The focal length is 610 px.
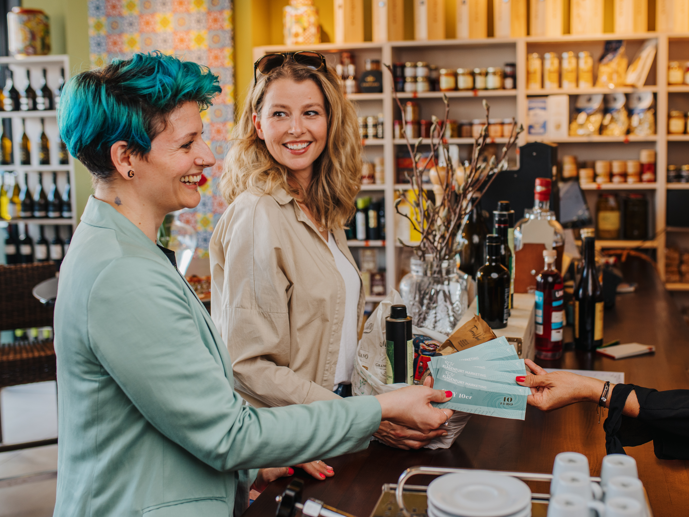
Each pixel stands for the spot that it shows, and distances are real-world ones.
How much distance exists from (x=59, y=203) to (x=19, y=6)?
1770 mm

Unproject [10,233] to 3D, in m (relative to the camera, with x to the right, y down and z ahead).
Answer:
(-2.77, -0.21, 5.09)

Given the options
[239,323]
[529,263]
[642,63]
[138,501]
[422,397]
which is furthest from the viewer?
[642,63]

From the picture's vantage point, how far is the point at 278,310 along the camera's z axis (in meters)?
1.44

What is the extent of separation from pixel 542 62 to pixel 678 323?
9.85ft

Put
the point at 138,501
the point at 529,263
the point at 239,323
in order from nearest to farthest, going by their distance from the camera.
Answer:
the point at 138,501
the point at 239,323
the point at 529,263

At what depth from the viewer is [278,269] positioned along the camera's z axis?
4.77 ft

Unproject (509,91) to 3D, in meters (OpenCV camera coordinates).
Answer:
(1.23, -1.25, 4.53)

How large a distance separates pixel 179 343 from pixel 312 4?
4.50 m

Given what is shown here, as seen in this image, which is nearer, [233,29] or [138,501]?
[138,501]

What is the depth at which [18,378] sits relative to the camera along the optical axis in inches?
102

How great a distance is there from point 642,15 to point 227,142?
3.15 metres

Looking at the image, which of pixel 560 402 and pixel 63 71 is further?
pixel 63 71

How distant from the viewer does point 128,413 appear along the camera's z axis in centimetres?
92

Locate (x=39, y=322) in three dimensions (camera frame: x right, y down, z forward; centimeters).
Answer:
(-148, 31, 298)

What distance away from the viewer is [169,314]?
2.88 ft

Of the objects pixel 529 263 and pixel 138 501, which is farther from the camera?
pixel 529 263

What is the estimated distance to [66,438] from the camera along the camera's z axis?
0.98 metres

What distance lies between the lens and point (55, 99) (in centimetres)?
500

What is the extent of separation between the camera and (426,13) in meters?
4.63

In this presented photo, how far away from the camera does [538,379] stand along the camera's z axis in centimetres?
126

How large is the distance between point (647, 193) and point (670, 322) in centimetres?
281

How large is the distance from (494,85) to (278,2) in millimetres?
1986
